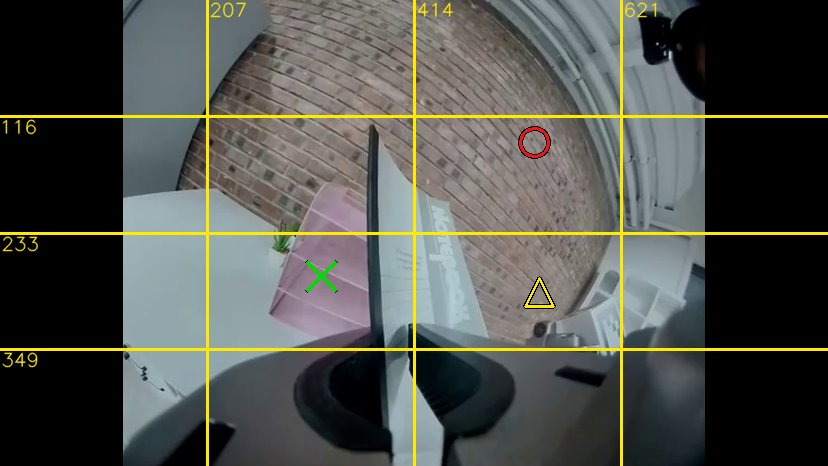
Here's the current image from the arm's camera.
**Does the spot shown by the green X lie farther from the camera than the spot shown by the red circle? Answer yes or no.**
no

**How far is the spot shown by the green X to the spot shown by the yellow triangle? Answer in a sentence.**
Taking depth into account, the spot shown by the green X and the spot shown by the yellow triangle are 147.2 centimeters apart.

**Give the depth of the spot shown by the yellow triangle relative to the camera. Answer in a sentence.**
From the viewpoint of this photo, the spot shown by the yellow triangle is 111.9 centimeters away.

